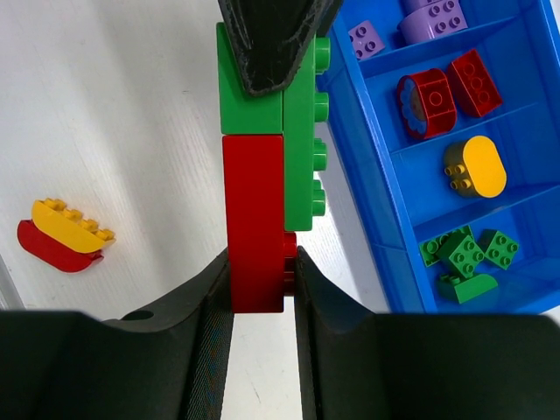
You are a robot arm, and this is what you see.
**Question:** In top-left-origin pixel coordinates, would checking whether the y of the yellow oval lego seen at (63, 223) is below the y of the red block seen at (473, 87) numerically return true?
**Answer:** No.

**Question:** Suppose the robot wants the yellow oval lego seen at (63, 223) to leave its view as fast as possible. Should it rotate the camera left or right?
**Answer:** Right.

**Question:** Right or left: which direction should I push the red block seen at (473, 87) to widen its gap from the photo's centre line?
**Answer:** Right.

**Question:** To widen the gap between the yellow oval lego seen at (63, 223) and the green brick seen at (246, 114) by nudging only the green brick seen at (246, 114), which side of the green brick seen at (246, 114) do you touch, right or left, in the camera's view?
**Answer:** Left.

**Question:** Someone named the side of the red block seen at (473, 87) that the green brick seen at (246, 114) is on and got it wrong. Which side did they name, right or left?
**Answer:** Right.

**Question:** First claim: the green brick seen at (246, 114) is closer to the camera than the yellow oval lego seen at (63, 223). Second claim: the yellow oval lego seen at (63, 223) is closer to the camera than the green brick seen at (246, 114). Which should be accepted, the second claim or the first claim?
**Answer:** The first claim.

